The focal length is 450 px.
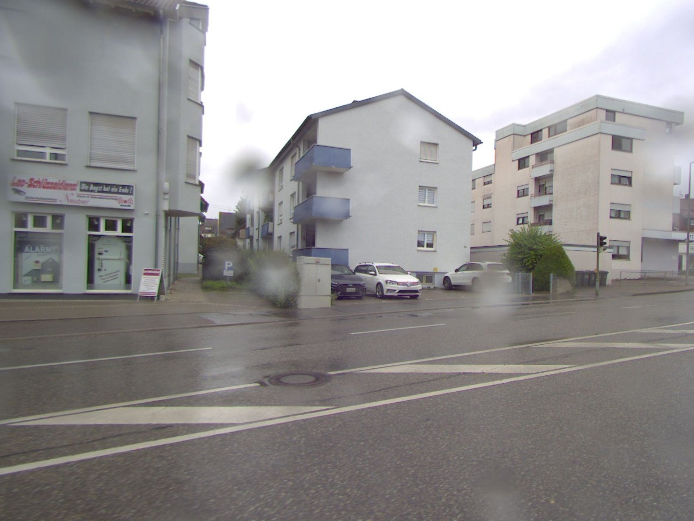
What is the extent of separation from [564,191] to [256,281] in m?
31.4

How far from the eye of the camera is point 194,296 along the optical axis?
16.1 m

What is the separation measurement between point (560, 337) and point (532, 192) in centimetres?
3851

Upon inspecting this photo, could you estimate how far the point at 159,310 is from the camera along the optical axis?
12.1 meters

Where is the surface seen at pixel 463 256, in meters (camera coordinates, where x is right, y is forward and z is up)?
(7.45, 28.31, 0.26)

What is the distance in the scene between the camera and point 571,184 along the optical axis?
3921 centimetres

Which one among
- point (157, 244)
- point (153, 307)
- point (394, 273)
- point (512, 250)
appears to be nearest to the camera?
point (153, 307)

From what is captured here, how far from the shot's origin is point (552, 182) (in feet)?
136

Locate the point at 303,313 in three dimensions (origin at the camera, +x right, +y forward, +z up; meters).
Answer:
(-1.36, 14.05, -1.60)

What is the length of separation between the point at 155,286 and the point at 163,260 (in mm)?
3788

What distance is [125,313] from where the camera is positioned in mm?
11459

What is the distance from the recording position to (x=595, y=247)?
75.2ft

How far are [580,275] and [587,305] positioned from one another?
12.9 m

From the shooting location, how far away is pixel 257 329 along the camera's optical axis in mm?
9895

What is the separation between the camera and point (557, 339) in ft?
28.0

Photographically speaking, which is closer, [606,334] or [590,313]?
[606,334]

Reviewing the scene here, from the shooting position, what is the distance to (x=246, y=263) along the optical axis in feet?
88.2

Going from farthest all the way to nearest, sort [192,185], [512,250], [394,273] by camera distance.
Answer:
[512,250] > [394,273] > [192,185]

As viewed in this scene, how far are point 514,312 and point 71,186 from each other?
563 inches

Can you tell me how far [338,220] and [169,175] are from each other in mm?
10782

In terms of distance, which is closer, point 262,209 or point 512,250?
point 512,250

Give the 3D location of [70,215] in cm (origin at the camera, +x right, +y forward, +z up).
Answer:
(-890, 1461, 140)

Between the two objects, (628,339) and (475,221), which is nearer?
(628,339)
